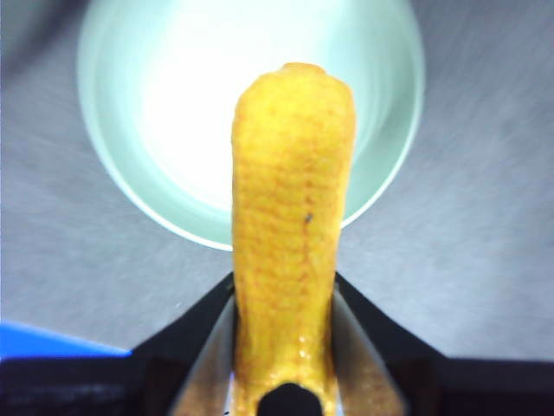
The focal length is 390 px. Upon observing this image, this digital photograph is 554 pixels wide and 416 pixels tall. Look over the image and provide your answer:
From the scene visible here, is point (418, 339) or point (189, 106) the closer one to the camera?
point (418, 339)

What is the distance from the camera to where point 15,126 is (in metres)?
0.246

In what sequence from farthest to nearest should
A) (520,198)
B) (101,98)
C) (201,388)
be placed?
(520,198)
(101,98)
(201,388)

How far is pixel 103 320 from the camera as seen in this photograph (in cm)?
28.7

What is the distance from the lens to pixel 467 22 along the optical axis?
26.2 centimetres

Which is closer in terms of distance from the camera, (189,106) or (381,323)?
(381,323)

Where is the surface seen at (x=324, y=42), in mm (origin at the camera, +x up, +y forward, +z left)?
(105, 250, -26)

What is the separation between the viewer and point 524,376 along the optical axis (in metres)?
0.056

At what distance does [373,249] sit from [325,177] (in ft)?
0.688

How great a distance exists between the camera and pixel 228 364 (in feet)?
0.363

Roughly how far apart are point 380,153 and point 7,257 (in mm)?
263

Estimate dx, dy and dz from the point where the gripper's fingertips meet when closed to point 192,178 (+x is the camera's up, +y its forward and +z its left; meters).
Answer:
(0.045, 0.128, 0.061)

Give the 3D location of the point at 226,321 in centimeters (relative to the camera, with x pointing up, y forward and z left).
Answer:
(-3.1, 10.5, 1.5)

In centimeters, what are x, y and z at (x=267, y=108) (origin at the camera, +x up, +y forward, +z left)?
(2.4, 9.7, 0.4)

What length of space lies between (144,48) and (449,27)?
198mm

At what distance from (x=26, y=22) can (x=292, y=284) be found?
0.790 feet

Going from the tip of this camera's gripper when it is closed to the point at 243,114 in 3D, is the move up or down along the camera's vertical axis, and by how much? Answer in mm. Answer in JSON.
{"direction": "up", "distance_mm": 50}

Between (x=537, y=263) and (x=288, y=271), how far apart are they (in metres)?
0.297

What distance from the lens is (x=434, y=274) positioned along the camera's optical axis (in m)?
0.308

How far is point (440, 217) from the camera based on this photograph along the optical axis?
297 mm

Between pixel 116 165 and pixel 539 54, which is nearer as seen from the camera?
pixel 116 165

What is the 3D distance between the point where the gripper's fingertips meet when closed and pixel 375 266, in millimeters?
183

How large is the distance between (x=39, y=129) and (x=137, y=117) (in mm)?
63

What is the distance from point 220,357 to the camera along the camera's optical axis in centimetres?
10.2

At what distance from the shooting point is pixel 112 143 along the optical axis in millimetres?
235

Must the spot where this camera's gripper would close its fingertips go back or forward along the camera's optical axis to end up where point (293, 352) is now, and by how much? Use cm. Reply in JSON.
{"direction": "back", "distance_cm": 3.1}

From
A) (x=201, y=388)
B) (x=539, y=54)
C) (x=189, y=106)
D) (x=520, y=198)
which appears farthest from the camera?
(x=520, y=198)
